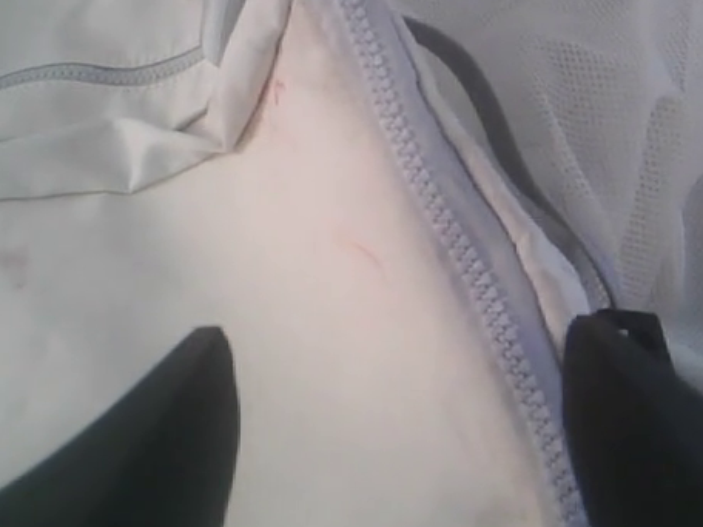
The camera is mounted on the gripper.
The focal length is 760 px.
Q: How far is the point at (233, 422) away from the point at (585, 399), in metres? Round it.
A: 0.05 metres
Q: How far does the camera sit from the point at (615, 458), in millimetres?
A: 98 millimetres
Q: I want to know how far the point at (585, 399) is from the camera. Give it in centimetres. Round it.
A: 11 centimetres
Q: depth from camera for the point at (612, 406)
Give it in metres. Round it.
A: 0.10 metres
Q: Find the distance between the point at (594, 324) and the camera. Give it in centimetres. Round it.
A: 11 centimetres
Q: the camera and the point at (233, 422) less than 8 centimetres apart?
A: no
